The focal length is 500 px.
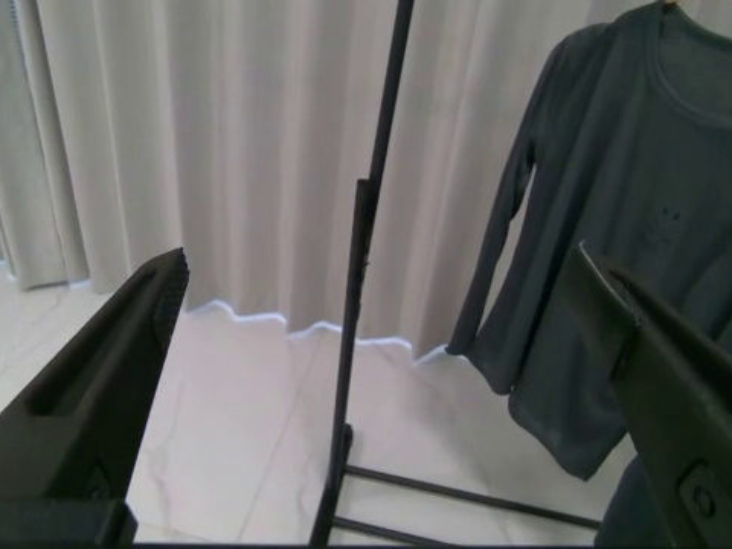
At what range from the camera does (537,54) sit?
4.015ft

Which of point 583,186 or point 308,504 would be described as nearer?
point 583,186

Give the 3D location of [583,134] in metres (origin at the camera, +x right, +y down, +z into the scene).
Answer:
(0.318, -0.205, 0.744)

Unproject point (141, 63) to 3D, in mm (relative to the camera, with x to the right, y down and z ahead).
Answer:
(-611, -574, 1298)

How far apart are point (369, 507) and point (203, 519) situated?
36.1 cm

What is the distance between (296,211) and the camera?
146.4 cm

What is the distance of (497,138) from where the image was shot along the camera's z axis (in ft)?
4.254

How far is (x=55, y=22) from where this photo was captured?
1.253 m

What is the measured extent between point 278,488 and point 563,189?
2.821 ft

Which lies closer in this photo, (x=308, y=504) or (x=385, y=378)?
(x=308, y=504)

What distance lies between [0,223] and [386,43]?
133.0 centimetres

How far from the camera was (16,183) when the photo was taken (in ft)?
4.807

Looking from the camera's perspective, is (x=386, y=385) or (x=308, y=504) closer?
(x=308, y=504)

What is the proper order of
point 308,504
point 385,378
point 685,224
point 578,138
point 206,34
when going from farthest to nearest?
point 385,378 → point 206,34 → point 308,504 → point 578,138 → point 685,224

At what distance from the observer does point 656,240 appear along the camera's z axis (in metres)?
0.682

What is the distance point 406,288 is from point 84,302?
106.1cm

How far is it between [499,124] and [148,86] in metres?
0.954

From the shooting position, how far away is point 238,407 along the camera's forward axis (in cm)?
129.7

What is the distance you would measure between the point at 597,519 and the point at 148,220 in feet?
4.825

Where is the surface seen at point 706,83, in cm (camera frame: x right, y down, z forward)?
(40.9, -23.1, 61.5)

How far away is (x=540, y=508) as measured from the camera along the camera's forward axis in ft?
3.759

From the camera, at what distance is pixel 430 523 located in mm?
1086

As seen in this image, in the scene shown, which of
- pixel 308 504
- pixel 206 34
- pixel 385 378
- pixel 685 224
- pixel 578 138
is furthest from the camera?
pixel 385 378
